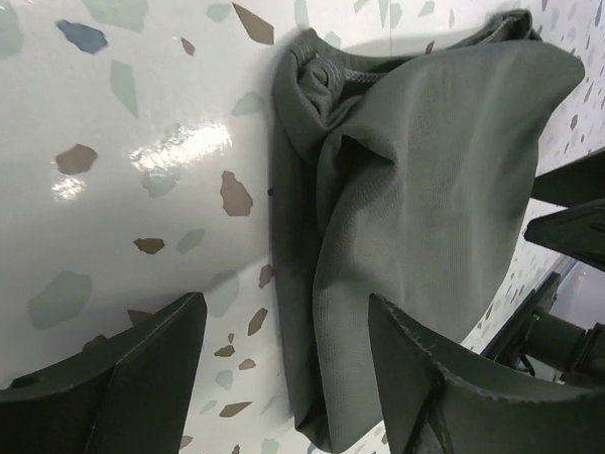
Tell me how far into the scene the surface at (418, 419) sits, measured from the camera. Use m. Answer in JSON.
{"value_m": 0.085}

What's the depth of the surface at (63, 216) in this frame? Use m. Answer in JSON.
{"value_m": 0.111}

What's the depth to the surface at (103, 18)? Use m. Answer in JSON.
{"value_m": 0.103}

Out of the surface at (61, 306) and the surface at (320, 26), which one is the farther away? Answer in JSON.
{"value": "surface at (320, 26)"}

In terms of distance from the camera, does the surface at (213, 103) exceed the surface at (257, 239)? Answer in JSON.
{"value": false}

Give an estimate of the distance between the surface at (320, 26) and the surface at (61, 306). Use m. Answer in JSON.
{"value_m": 0.132}

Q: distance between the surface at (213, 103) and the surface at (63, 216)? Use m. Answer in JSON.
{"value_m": 0.057}

